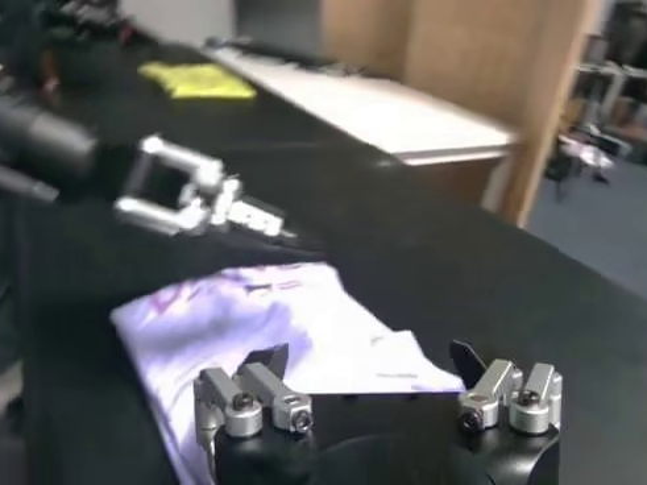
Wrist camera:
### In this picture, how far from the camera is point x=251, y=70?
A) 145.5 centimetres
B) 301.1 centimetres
A

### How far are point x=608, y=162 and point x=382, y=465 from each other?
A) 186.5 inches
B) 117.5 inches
A

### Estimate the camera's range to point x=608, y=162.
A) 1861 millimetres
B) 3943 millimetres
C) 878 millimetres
B

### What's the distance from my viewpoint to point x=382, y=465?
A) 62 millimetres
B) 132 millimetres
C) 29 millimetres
B

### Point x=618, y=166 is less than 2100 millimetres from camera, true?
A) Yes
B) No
B

